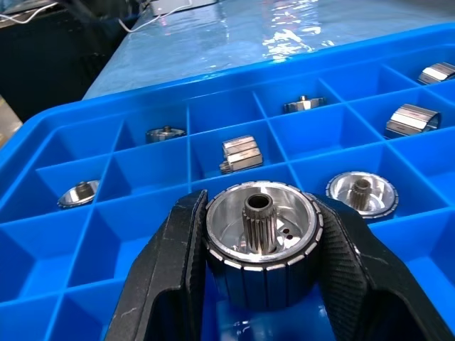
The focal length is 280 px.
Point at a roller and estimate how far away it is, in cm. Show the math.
Position in the image: (259, 244)
Endpoints: (255, 310), (268, 181)
Apparent size = √((268 - 255)² + (310 - 181)²) = 130 px
Real size ≈ 3.7 cm
Distance from the camera = focal length · real size / apparent size = 280 · 3.7 / 130 = 8.0 cm
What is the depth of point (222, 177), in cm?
15.2
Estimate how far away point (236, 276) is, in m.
0.07
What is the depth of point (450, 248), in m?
0.12
